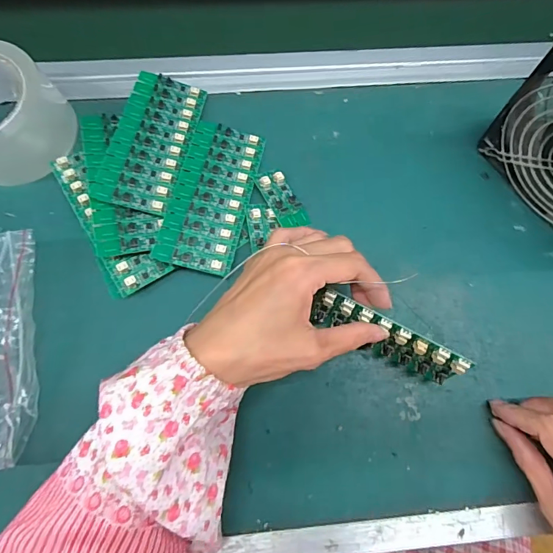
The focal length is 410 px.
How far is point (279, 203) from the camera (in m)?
0.361
